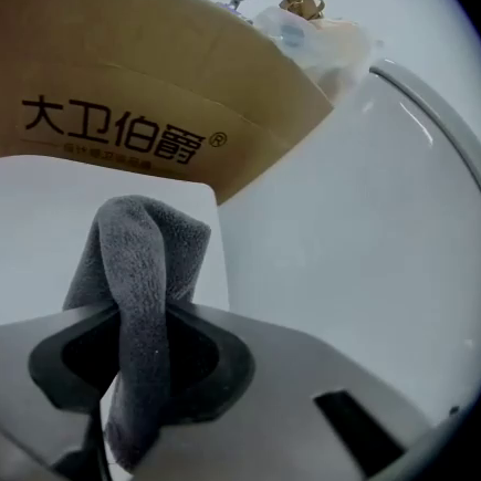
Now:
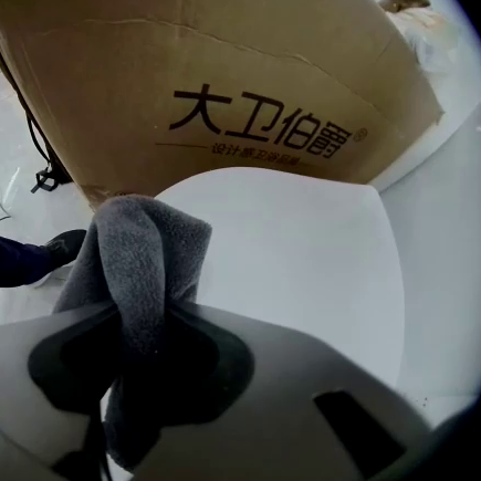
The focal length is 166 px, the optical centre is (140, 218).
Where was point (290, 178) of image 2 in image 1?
[77, 166]
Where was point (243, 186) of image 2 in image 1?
[26, 167]
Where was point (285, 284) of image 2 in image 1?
[24, 241]
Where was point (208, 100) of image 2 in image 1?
[46, 107]
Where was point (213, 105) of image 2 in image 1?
[51, 111]
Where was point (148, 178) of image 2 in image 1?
hidden
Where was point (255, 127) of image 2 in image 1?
[92, 130]
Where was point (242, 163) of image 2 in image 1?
[95, 162]
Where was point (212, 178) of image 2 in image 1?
[7, 161]
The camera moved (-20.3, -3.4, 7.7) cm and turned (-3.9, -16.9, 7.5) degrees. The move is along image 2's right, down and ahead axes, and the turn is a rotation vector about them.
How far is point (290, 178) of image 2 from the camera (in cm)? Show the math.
Same point in image 1: (77, 166)
Lens distortion: too large to triangulate
Depth ≈ 15.2 cm
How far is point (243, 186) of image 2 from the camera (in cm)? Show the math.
Same point in image 1: (26, 167)
Lens distortion: too large to triangulate
Depth ≈ 15.1 cm
